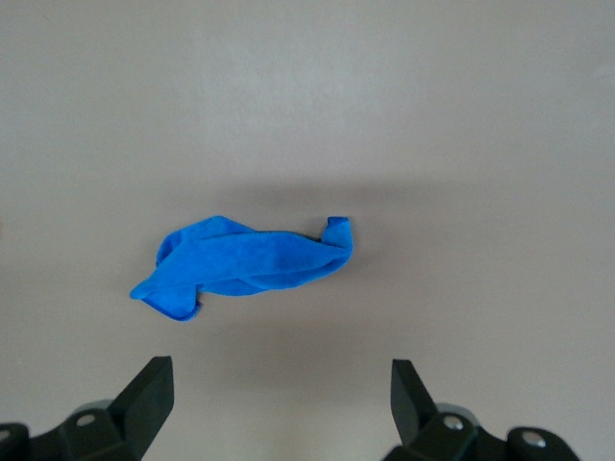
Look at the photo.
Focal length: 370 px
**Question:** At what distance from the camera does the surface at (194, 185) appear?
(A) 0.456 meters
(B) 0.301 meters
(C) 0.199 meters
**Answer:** A

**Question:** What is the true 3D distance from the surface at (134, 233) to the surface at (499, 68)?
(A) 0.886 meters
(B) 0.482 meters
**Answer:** B

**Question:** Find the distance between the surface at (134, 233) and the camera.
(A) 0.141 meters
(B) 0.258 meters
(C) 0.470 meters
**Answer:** C

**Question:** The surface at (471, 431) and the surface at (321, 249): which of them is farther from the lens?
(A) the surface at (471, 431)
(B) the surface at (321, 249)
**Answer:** B

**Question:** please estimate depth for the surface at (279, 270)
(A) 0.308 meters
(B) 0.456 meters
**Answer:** B

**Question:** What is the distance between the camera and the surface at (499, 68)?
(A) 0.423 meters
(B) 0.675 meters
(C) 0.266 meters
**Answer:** A

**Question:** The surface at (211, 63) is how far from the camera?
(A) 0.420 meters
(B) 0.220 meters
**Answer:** A

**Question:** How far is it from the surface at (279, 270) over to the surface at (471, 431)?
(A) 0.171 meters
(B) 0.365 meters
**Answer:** B

